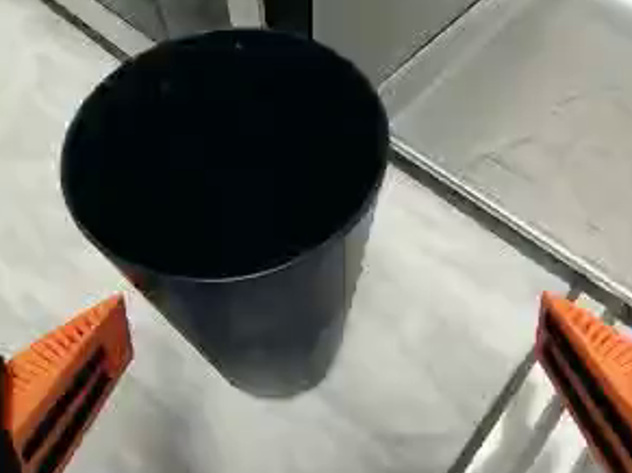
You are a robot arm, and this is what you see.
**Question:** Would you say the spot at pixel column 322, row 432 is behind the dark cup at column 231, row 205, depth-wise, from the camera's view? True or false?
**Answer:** True.

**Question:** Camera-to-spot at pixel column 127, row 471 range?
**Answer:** 10.2 in.

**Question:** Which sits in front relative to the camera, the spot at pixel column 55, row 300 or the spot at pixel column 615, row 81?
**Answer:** The spot at pixel column 55, row 300.

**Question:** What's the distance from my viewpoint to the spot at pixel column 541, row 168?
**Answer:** 13.0 in.

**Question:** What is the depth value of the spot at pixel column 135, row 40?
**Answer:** 13.0 in.

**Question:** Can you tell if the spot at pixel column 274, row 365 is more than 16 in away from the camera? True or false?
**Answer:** False.

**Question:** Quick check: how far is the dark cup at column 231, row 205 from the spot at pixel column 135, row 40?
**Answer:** 7.2 in.

